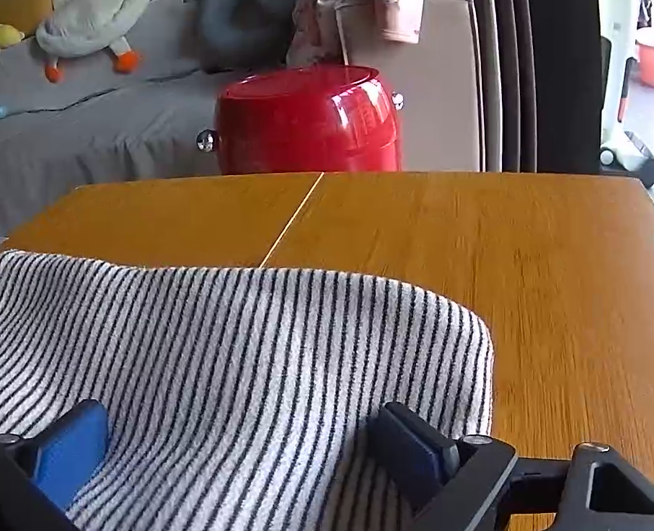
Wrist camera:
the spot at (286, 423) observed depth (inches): 5
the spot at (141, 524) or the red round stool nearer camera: spot at (141, 524)
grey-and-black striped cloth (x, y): (234, 346)
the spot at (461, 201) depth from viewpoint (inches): 15
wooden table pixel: (559, 267)
